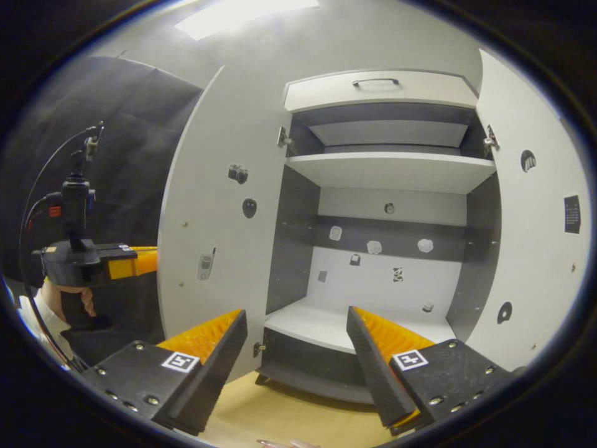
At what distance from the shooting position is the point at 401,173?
428 mm

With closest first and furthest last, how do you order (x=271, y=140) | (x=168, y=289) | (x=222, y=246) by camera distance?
(x=168, y=289), (x=222, y=246), (x=271, y=140)

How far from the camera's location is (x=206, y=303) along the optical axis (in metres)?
0.302

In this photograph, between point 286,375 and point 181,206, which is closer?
point 181,206

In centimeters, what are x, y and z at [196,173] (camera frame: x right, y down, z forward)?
(-15.9, -9.0, 27.5)

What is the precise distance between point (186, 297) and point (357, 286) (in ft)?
1.779

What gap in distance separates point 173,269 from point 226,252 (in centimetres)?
10.9

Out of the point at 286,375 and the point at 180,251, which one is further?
the point at 286,375

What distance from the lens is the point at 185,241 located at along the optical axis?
269 millimetres

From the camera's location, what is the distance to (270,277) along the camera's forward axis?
1.651ft

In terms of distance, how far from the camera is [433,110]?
0.311 meters

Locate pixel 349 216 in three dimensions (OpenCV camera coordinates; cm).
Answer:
(17.6, -3.1, 67.5)

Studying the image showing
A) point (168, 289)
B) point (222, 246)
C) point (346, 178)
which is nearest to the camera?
point (168, 289)

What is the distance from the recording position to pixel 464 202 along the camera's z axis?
1.485ft

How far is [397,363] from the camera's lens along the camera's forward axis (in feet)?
0.194

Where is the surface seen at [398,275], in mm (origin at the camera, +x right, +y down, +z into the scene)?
(322, 188, 564)

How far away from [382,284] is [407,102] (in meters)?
0.601

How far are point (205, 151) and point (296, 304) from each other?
0.588 m

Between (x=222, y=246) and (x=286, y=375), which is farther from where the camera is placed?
(x=286, y=375)

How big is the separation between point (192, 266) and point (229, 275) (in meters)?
0.087

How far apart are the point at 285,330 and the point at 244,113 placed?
569 millimetres

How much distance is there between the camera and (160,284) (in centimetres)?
23.0

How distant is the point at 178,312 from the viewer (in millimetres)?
250
